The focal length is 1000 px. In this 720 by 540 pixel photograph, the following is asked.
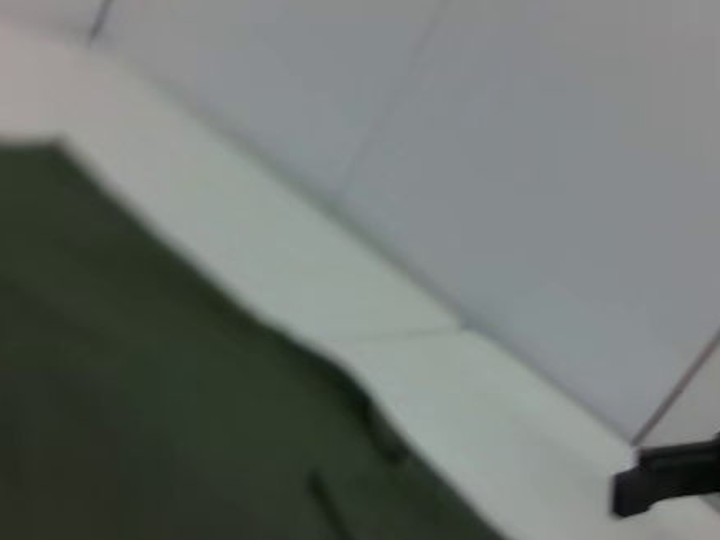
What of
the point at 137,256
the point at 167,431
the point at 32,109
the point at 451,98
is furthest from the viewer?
the point at 451,98

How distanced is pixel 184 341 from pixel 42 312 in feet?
0.301

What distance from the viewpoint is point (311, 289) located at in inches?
31.00

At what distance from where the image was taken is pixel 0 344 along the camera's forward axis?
18.99 inches

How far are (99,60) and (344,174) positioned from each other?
11.17 inches

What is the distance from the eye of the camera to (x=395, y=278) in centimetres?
93.7

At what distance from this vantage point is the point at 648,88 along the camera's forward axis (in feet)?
2.904

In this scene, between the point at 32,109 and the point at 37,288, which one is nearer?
the point at 37,288

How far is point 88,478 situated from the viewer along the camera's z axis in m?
0.429

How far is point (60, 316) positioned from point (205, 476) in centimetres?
13.1

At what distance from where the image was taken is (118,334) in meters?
0.556

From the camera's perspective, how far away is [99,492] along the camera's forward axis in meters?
0.425

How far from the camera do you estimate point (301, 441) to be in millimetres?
560

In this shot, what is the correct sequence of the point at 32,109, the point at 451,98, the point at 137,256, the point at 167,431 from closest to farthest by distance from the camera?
the point at 167,431 < the point at 137,256 < the point at 32,109 < the point at 451,98

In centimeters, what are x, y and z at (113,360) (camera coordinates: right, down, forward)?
(-13.2, 4.8, 52.8)

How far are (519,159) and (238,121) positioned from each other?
0.329 m

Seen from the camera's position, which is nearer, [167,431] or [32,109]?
[167,431]

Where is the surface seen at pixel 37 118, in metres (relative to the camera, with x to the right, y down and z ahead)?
(-0.258, -0.122, 0.799)

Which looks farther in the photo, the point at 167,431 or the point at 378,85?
the point at 378,85

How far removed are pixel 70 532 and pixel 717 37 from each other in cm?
68.1

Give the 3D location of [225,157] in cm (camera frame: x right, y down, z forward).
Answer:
(-13.2, -11.0, 98.6)

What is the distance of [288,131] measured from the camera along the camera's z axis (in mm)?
1076

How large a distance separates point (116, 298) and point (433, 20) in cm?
51.5
